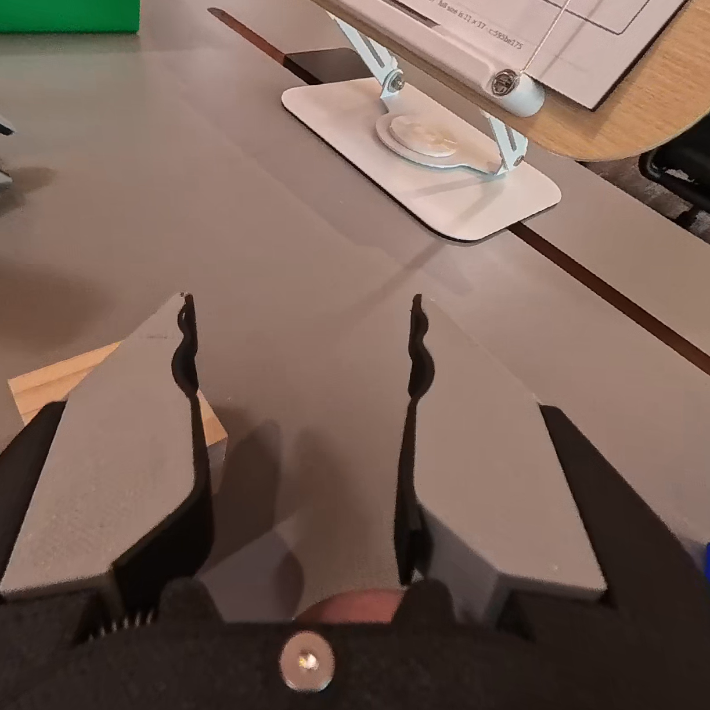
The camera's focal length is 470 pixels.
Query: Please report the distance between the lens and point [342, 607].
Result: I'd estimate 0.172 m.
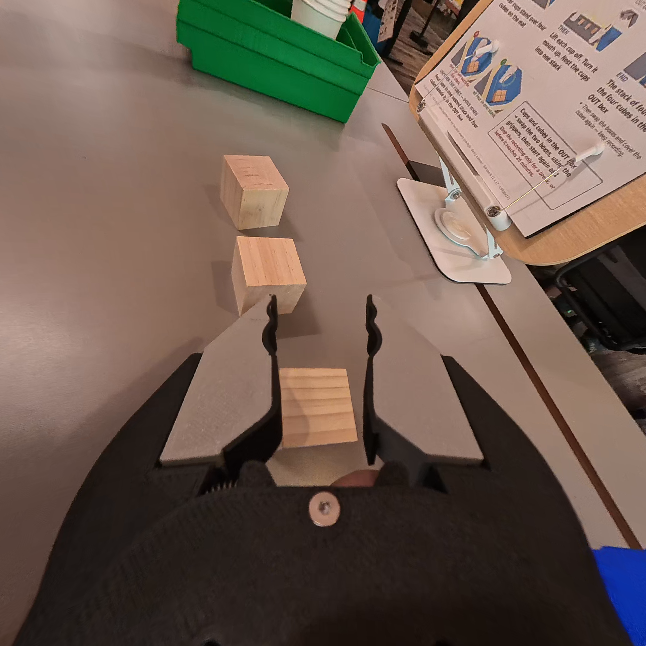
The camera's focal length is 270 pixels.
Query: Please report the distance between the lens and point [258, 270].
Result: I'd estimate 0.219 m.
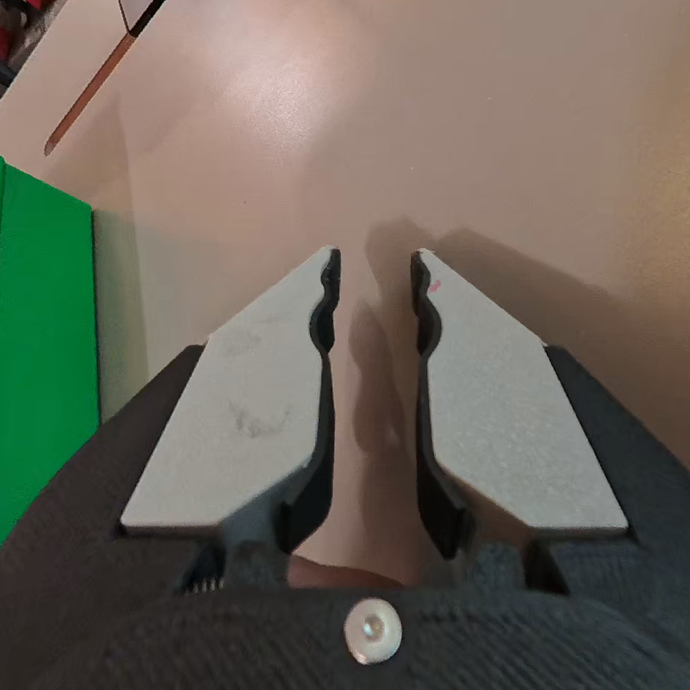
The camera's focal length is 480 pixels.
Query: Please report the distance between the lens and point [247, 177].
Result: I'd estimate 0.221 m.
